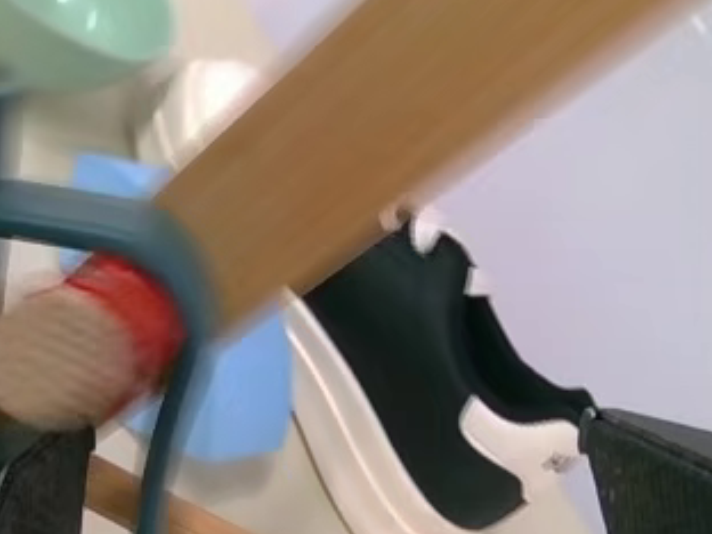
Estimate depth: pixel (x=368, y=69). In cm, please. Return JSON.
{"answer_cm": 11.0}
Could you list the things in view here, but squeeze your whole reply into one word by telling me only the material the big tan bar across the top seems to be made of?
Wood
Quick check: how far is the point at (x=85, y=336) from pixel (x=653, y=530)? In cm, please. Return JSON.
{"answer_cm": 5.7}
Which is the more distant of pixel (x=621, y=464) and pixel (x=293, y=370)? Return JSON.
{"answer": "pixel (x=293, y=370)"}
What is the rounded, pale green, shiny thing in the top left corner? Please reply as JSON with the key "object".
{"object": "bowl"}
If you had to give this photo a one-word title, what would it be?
Clutter
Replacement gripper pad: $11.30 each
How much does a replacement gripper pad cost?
$11.30 each
